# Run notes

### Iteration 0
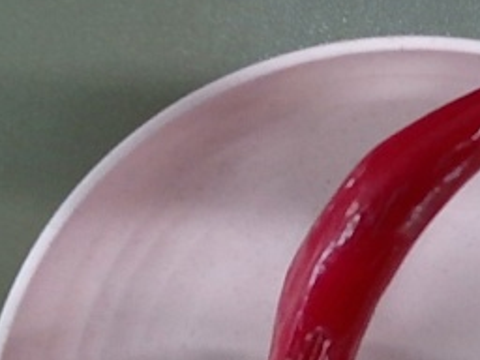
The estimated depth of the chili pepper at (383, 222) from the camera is five inches.

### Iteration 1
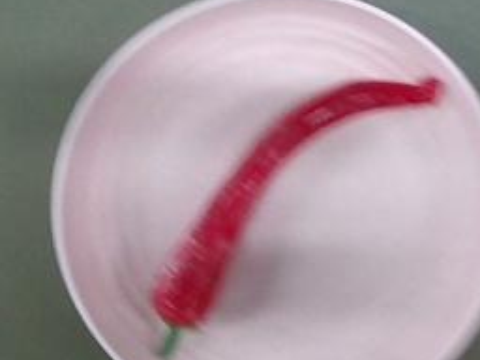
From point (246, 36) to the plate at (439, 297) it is six inches.
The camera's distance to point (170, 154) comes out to thirteen inches.
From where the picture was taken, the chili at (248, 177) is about thirteen inches away.

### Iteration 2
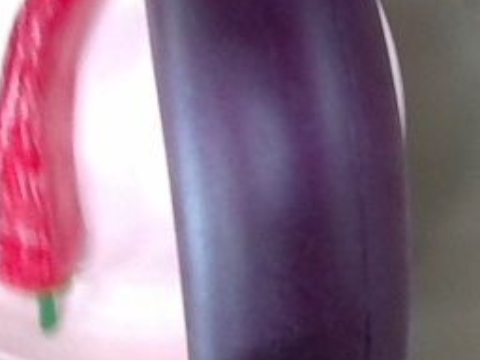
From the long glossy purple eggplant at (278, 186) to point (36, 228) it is seven inches.
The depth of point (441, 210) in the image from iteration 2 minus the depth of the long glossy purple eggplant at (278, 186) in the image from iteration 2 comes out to seven inches.
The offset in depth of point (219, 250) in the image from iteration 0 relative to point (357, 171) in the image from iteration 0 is two inches.
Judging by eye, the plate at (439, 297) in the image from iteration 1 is thirteen inches from the camera.
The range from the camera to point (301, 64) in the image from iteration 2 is three inches.
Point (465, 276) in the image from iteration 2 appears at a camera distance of ten inches.
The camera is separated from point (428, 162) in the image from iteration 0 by five inches.
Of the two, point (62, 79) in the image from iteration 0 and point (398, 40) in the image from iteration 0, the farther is point (62, 79) in the image from iteration 0.
